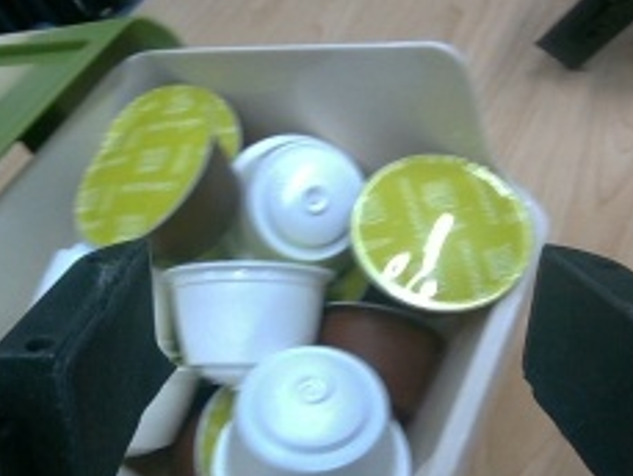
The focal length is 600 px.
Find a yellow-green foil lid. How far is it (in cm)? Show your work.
Pixel: (443, 239)
Edges: (352, 233), (532, 233)
Apparent size = 532 - 352 = 180 px
True size ≈ 5.3 cm
Distance from the camera = focal length * true size / apparent size = 600 * 5.3 / 180 = 17.7 cm
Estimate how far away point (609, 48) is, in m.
0.302
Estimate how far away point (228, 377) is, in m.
0.170
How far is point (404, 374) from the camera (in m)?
0.182
